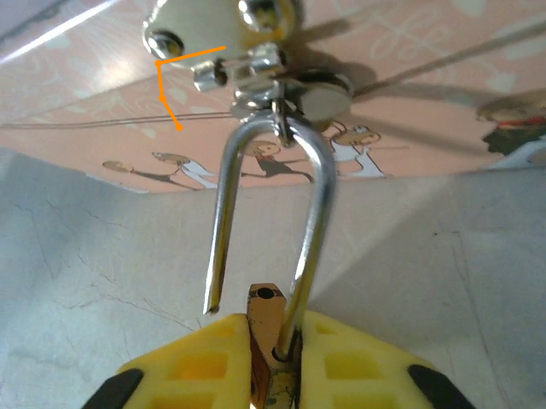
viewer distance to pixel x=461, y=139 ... 77 mm
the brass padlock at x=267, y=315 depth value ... 86 mm
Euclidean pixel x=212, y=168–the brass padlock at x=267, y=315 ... 54 mm
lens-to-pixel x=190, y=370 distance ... 72 mm
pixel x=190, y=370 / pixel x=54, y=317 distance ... 144 mm
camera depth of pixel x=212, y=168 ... 116 mm
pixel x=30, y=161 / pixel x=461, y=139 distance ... 268 mm
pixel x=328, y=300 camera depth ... 104 mm
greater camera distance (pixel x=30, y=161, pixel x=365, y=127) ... Pixel x=30, y=161
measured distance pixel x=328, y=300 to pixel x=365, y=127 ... 55 mm
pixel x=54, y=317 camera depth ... 176 mm
